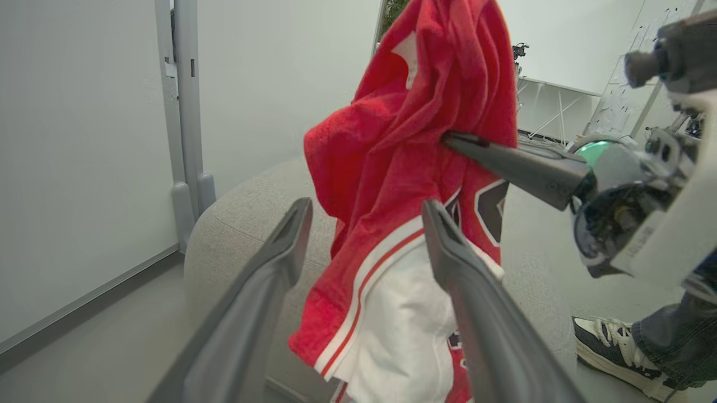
If I'm looking through this camera, how far away is the spot at pixel (301, 99)? Report lengths in cm. 95.3
Depth estimate for the shoe @ (611, 346), please. Report lengths in cm. 62.0
The spot at pixel (517, 19) vs the spot at pixel (533, 167): how much deeper into the scene is the first? Report lengths in cm. 295.5
So which is further, the spot at pixel (345, 204) or the spot at pixel (264, 224)? spot at pixel (264, 224)
Ranking the spot at pixel (178, 205) and the spot at pixel (583, 108) by distance from the camera, which comes out farther? spot at pixel (583, 108)
How long would a straight line from the shoe @ (611, 346) to the spot at pixel (583, 108) be? Report lengths in cm. 344.1
